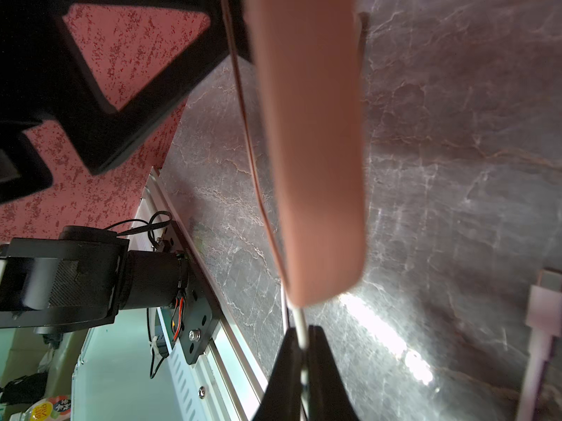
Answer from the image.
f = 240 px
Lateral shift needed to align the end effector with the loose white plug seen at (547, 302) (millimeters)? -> Right: 101 mm.
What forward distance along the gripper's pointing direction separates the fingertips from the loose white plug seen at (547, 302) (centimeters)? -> Approximately 0.9 cm.
